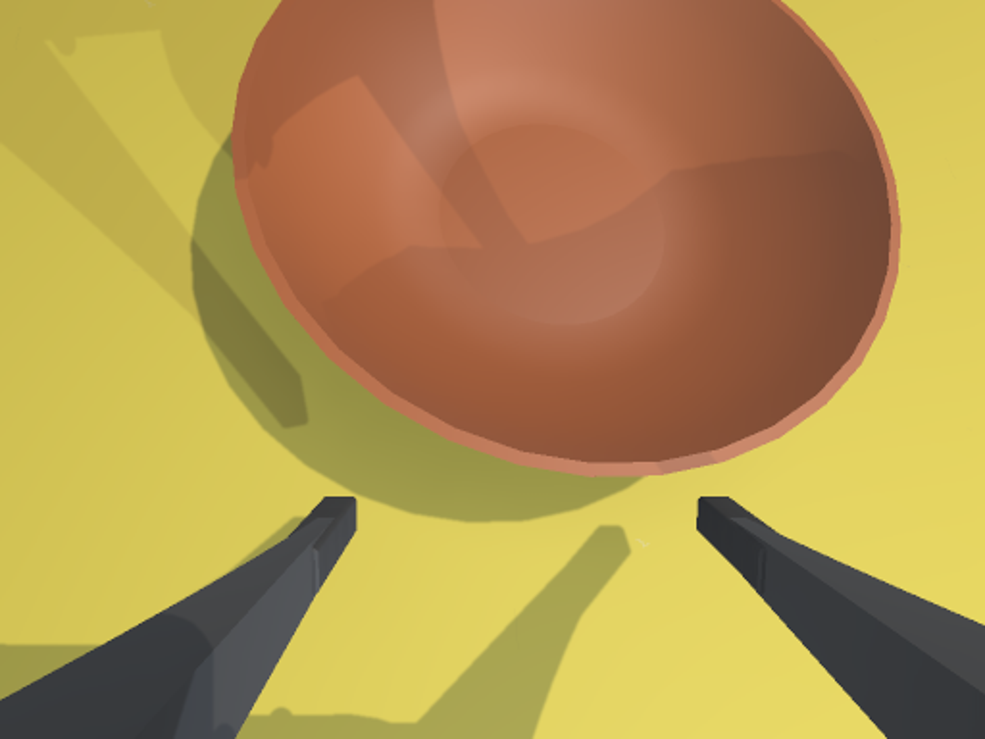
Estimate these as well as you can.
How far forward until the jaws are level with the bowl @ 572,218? 5.9cm or so.
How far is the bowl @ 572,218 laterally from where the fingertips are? About 2.0cm right.
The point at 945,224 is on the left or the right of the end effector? My answer: right.
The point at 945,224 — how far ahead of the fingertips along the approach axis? The point at 945,224 is 8.5cm ahead.
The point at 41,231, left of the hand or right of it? Left.
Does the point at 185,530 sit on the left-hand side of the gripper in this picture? yes
